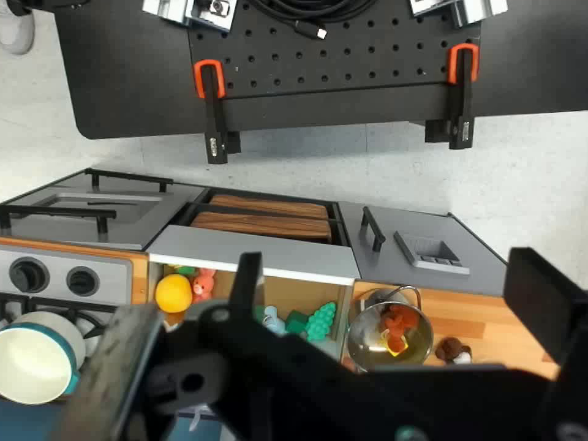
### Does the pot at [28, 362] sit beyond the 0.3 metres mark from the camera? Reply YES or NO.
YES

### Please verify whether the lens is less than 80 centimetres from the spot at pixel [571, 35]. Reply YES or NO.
YES

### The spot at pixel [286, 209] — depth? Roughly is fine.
It's roughly 107 centimetres from the lens.

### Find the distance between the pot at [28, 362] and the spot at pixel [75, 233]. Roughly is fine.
approx 20 centimetres

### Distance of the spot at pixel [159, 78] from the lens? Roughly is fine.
Roughly 49 centimetres from the viewpoint.

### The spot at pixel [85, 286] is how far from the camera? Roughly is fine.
It's roughly 69 centimetres from the lens.

